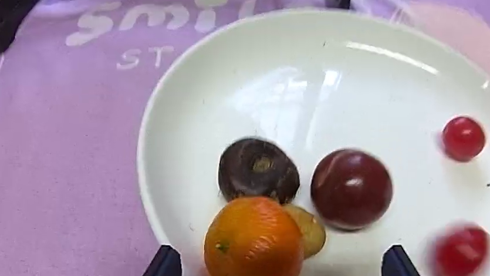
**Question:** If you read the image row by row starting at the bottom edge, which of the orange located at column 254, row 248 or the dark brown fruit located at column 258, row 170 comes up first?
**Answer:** the orange

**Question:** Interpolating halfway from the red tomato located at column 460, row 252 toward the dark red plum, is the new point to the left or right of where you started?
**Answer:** left

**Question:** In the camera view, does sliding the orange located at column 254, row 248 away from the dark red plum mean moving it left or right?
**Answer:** left

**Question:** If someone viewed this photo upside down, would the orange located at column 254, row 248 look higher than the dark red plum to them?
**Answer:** yes

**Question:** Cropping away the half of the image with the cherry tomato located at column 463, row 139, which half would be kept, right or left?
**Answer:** left

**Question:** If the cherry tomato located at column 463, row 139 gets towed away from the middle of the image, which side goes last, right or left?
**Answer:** left

